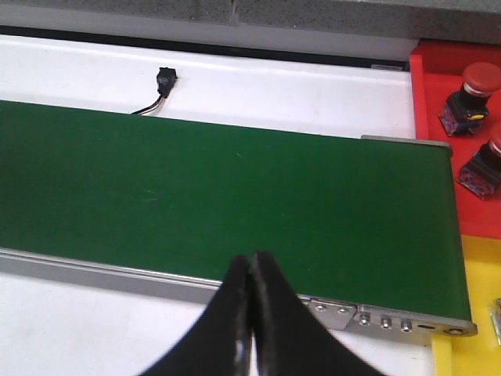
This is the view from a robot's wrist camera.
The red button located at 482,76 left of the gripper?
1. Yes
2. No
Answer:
2
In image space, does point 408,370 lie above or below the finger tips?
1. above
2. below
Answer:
2
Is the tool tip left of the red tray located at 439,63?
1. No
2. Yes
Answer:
2
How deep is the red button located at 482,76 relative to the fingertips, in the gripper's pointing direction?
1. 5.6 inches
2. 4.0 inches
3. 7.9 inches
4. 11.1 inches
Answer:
4
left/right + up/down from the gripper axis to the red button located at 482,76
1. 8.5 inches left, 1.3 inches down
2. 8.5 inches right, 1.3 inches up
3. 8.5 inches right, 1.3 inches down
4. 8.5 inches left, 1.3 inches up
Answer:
2
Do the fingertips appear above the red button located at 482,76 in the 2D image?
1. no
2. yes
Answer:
1
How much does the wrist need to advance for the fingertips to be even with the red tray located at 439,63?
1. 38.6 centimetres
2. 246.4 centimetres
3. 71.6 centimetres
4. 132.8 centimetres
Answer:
1
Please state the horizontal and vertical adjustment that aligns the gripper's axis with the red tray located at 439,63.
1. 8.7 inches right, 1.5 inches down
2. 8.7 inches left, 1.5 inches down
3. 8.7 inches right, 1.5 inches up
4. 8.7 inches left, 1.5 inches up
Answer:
3
